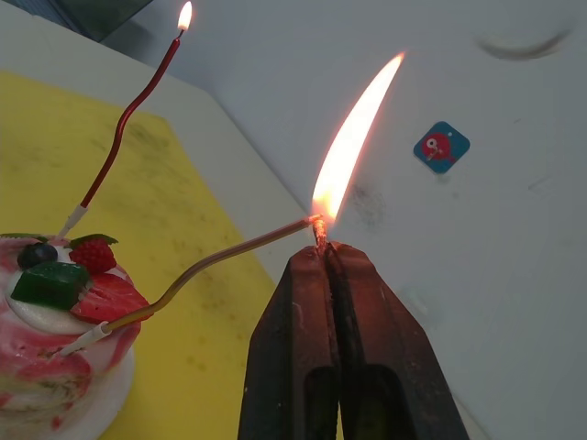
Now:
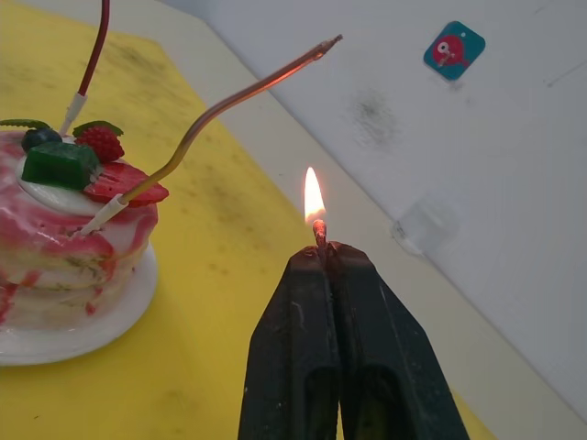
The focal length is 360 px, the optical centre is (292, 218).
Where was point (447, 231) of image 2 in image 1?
[431, 319]
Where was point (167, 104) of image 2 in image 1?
[166, 181]
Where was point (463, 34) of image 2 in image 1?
[450, 133]
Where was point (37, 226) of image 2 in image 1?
[17, 349]
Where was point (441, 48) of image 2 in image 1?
[430, 143]
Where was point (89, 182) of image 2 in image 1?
[77, 301]
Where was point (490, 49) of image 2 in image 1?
[474, 149]
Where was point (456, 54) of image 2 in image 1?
[443, 150]
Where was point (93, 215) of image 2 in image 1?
[75, 335]
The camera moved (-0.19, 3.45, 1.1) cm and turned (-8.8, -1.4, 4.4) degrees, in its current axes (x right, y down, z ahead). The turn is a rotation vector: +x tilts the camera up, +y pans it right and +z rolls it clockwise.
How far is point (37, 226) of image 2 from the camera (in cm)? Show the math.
In image 1: (17, 349)
Lens distortion: small
Without the rotation = (17, 349) rotated by (8.8, 1.4, -4.4) degrees = (51, 306)
Disparity in y = 306 − 226 = 80 px
Pixels from centre = 306 − 218 = 88 px
Depth = (focal length × move down − pixels from centre × move ahead) ÷ disparity = (360 × 3.45 − 88 × 1.1) ÷ 80 = (1242 − 96.8) ÷ 80 = 1145.2 ÷ 80 = 14.3 cm
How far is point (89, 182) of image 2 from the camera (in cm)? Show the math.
In image 1: (77, 301)
Lens distortion: small
Without the rotation = (77, 301) rotated by (8.8, 1.4, -4.4) degrees = (99, 259)
Disparity in y = 259 − 182 = 77 px
Pixels from centre = 259 − 218 = 41 px
Depth = (focal length × move down − pixels from centre × move ahead) ÷ disparity = (360 × 3.45 − 41 × 1.1) ÷ 77 = (1242 − 45.1) ÷ 77 = 1196.9 ÷ 77 = 15.5 cm
